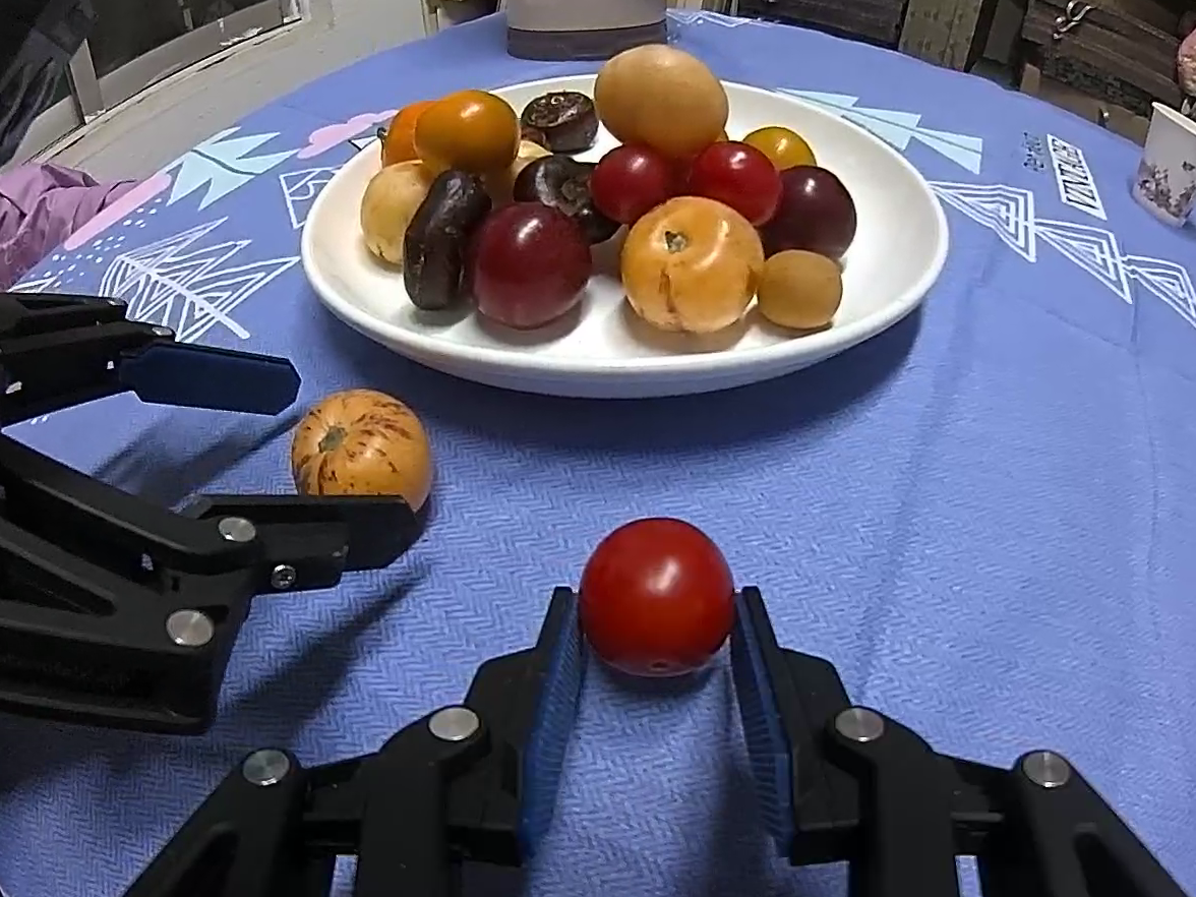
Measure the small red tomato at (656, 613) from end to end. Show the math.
Physical size ≈ 2.9 cm
Edge pixels: (656, 519), (656, 675)
Size in the image = 675 - 519 = 156 px
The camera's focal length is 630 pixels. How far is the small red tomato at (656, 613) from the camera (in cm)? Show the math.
Depth = focal length * physical size / size in the image = 630 * 2.9 / 156 = 11.7 cm
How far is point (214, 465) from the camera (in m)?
0.171
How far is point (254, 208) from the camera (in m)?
0.294
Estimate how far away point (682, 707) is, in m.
0.130
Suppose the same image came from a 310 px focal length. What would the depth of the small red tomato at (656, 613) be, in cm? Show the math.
Depth = focal length * physical size / size in the image = 310 * 2.9 / 156 = 5.8 cm
